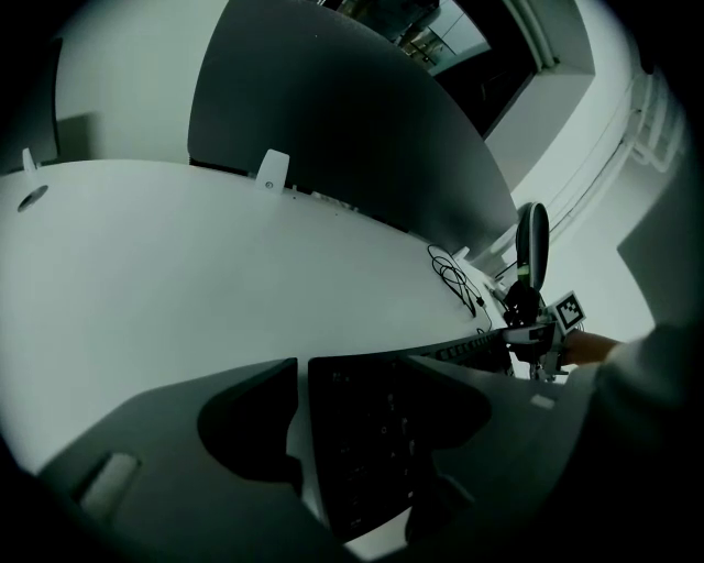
Query: How distant is the spot at pixel column 459, row 295 from the spot at pixel column 249, row 318, in m? Answer in JSON.
Result: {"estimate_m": 0.374}
Query: How distant is the spot at pixel column 322, row 176 from the spot at pixel column 307, row 264, in m? Answer in JSON.
Result: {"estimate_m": 0.159}
Query: How distant is the spot at pixel column 392, row 342 from the spot at pixel column 344, row 189, in m? Answer in JSON.
Result: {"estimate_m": 0.245}
Query: How far from the camera would you say the spot at pixel column 392, row 342 is, in m? Answer in JSON.
Result: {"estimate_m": 0.164}
Query: Is it more than 0.1 m from the camera to the spot at pixel column 307, row 264? Answer in JSON.
Result: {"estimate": true}
Query: Say whether the spot at pixel column 322, row 176 sits closer to the lens than the spot at pixel column 459, row 295 does. Answer in JSON.
Result: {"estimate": true}
